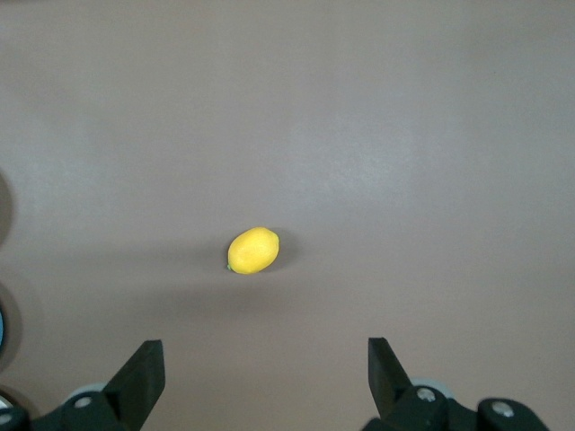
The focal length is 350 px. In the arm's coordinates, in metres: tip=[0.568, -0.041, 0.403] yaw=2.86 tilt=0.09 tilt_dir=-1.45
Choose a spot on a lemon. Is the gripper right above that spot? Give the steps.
Lemon: at (252, 251)
Where the gripper would land: (290, 245)
Error right in the picture ≈ -0.055 m
Error up in the picture ≈ -0.003 m
Picture right, in the arm's axes = (cos(yaw), sin(yaw)) = (cos(2.86), sin(2.86)) = (-0.961, 0.278)
Picture up, in the arm's axes = (-sin(yaw), cos(yaw)) = (-0.278, -0.961)
Move = error right · picture right + error up · picture up = -0.055 · (-0.961, 0.278) + (-0.003) · (-0.278, -0.961) = (0.054, -0.012) m
Target = tip + move = (0.568, -0.041) + (0.054, -0.012) = (0.622, -0.053) m
Length of the move = √(0.054² + (-0.012)²) = 0.055 m
Lined up (within 0.02 m)? 0.055 ≥ 0.02, so no
